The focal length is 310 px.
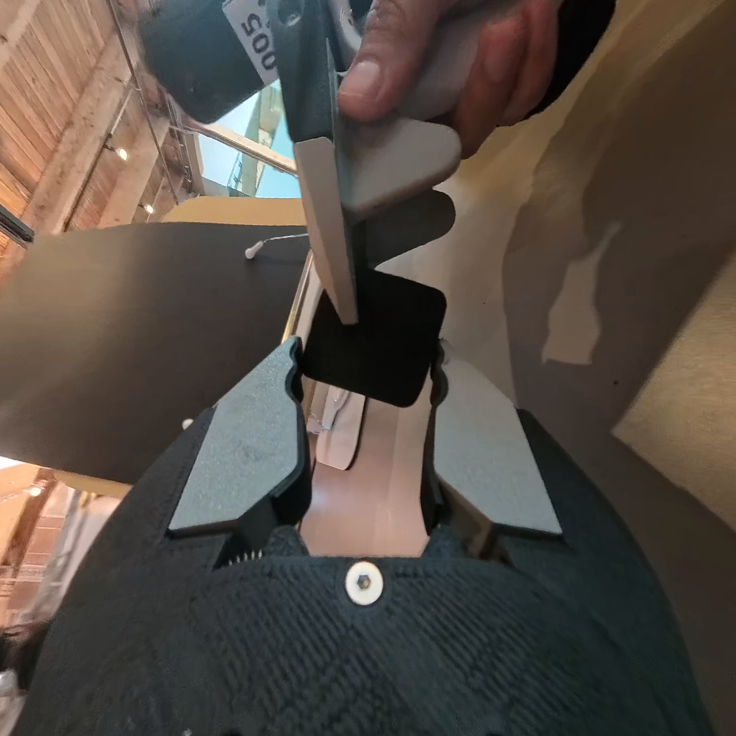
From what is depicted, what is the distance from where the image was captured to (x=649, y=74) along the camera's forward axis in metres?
0.132

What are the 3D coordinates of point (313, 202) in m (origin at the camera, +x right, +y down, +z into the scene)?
(-0.019, -0.059, 0.110)

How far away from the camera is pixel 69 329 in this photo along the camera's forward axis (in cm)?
34.6

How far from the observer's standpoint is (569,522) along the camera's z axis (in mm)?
62

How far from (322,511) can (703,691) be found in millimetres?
345

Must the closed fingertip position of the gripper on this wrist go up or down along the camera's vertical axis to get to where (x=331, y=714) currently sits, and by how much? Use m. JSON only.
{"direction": "down", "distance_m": 0.057}

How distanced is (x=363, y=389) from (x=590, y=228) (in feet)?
0.410

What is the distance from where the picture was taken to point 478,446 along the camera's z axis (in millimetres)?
79

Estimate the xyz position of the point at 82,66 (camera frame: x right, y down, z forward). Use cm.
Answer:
(-311.7, -328.9, 337.2)

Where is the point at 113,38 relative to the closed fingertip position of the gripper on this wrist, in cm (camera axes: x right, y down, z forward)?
(-302.4, -390.7, 351.9)

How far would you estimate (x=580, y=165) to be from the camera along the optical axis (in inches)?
6.04

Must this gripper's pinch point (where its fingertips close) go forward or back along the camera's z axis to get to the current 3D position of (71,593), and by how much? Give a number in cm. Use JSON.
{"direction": "back", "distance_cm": 10.1}

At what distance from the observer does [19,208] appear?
3.100 meters

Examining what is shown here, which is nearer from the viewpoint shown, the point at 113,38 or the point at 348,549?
the point at 348,549

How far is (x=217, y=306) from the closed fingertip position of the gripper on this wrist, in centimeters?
22.9

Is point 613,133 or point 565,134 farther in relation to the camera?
point 565,134

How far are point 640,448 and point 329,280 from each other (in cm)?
12.0

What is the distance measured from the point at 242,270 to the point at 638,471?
34.6cm

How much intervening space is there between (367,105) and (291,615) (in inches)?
5.72

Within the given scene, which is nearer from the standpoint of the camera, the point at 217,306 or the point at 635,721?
the point at 635,721

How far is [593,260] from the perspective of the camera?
13.3 cm

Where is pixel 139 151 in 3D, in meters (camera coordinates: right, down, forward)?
(-3.460, -3.274, 4.681)

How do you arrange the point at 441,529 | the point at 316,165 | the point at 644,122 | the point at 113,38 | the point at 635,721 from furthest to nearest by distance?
the point at 113,38 → the point at 644,122 → the point at 316,165 → the point at 441,529 → the point at 635,721

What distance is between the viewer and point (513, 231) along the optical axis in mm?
188

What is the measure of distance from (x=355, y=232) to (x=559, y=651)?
15.1cm

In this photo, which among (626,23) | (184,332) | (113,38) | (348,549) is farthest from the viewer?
(113,38)

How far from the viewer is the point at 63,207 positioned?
3302 mm
